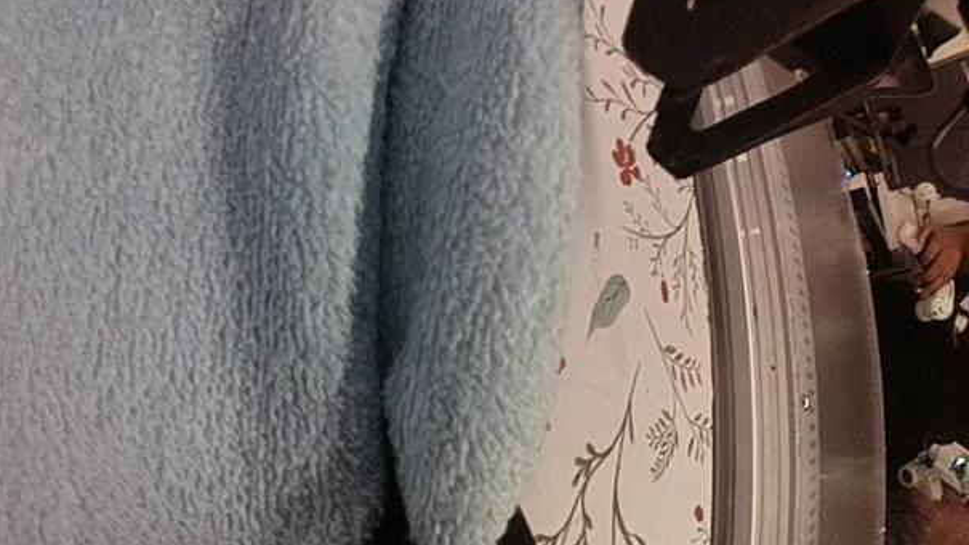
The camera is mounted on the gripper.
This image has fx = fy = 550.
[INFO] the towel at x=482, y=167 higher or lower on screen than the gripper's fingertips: higher
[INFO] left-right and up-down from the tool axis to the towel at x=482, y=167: 0.4 cm to the right, 6.0 cm up
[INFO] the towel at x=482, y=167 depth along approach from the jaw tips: 1.6 cm
